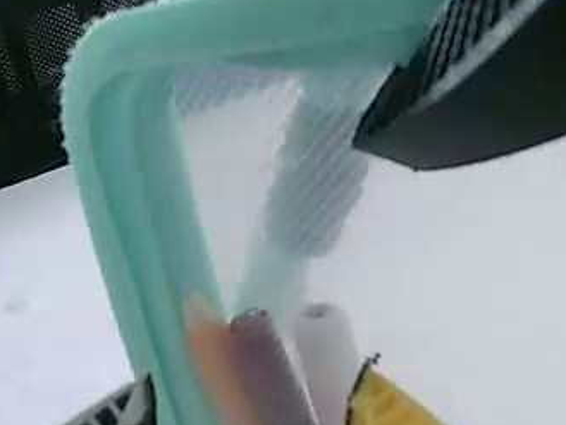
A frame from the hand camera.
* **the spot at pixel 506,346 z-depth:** 0.347 meters
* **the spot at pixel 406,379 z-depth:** 0.336 meters
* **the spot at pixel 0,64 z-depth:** 0.599 meters
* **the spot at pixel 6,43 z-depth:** 0.592 meters
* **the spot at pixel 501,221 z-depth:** 0.418 meters
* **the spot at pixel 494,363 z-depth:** 0.340 meters
